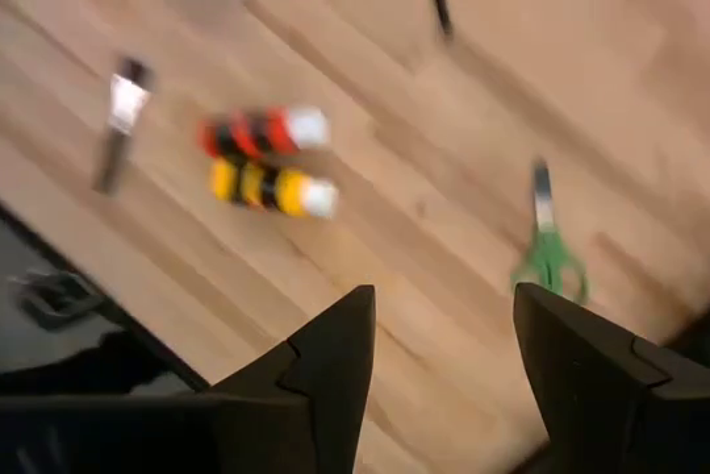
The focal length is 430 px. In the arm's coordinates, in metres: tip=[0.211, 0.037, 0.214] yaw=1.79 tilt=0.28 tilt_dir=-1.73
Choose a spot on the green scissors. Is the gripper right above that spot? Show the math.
Green scissors: pixel (551, 258)
Going straight down, the gripper lands at: (507, 185)
Error right in the image ~ 0.035 m
Error up in the image ~ -0.054 m
Image right, in the arm's axes = (cos(yaw), sin(yaw)) = (cos(1.79), sin(1.79)) = (-0.217, 0.976)
Image up, in the arm's axes = (-sin(yaw), cos(yaw)) = (-0.976, -0.217)
Move = error right * image right + error up * image up = 0.035 * (-0.217, 0.976) + (-0.054) * (-0.976, -0.217) = (0.045, 0.046) m
Target = tip + move = (0.211, 0.037) + (0.045, 0.046) = (0.256, 0.083) m
Distance to move = sqrt(0.045**2 + 0.046**2) = 0.064 m
Lined up (within 0.02 m)? 0.064 >= 0.02, so no
